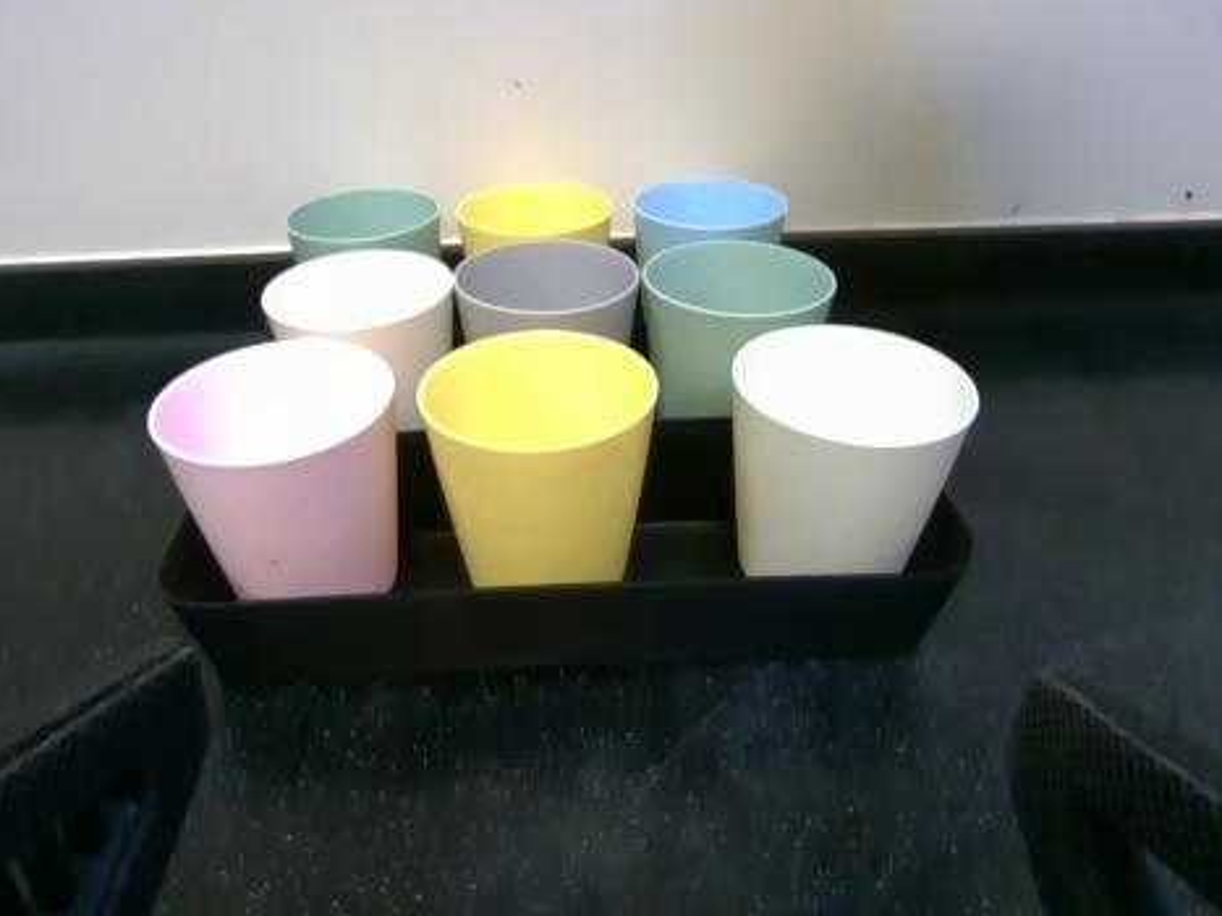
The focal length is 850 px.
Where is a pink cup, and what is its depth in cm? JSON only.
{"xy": [276, 414], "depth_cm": 28.9}
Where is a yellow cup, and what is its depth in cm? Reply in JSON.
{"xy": [537, 396], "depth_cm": 30.0}
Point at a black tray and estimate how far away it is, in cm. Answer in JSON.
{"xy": [681, 613], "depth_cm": 27.2}
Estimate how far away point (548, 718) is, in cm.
27.3
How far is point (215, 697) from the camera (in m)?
0.283
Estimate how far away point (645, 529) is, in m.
0.349
